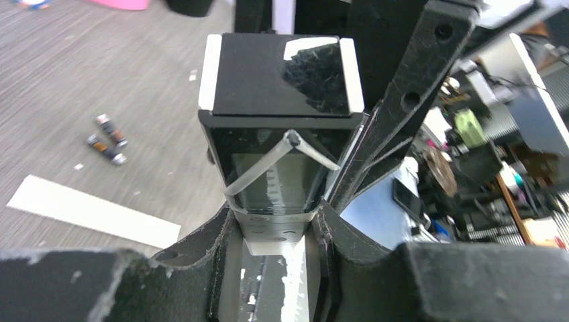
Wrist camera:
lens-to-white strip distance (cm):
29
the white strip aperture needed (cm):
3
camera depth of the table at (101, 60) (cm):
37
